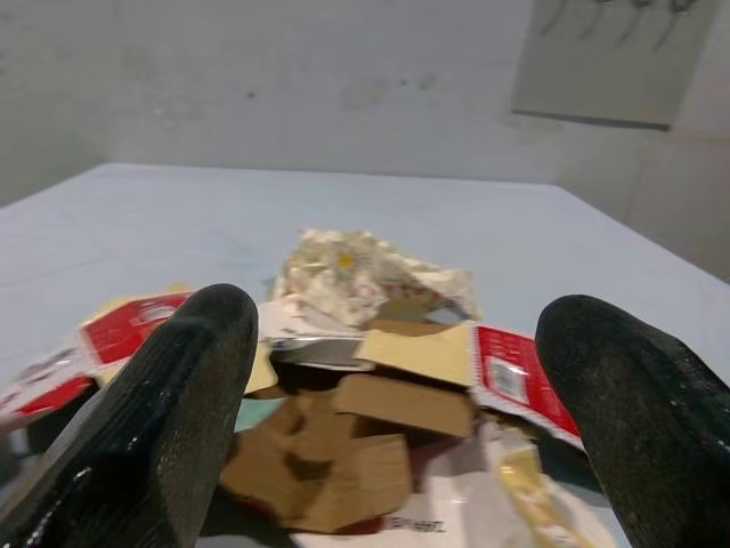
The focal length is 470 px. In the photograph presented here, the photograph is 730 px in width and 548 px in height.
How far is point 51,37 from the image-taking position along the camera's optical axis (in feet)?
2.71

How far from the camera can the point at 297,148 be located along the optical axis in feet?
2.81

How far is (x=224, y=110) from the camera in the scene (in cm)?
84.1

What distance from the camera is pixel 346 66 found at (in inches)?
32.46

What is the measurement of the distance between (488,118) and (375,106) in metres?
0.21

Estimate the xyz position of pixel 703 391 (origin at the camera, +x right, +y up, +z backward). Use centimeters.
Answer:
(4.6, -1.7, -6.4)

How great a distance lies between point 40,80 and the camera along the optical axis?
0.84 m

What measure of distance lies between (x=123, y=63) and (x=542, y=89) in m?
0.76

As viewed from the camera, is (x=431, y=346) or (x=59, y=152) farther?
(x=59, y=152)

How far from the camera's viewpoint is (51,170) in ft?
2.85

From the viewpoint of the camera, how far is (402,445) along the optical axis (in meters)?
0.19

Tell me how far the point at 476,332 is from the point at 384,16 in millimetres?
717

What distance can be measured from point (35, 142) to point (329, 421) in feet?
3.07

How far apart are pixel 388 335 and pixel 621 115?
0.81 metres

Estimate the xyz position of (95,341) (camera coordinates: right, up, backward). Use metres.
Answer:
(-0.144, -0.039, -0.237)

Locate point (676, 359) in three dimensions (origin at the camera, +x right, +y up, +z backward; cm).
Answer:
(4.7, -1.4, -7.0)

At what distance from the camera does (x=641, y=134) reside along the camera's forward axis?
33.96 inches

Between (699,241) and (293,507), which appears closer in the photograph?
(293,507)

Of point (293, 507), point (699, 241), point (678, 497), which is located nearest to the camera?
point (678, 497)

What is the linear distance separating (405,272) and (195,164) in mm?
688

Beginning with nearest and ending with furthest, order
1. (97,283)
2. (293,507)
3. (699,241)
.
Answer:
(293,507) → (97,283) → (699,241)

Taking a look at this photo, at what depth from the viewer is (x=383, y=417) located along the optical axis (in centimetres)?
19.5

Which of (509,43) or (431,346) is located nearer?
(431,346)
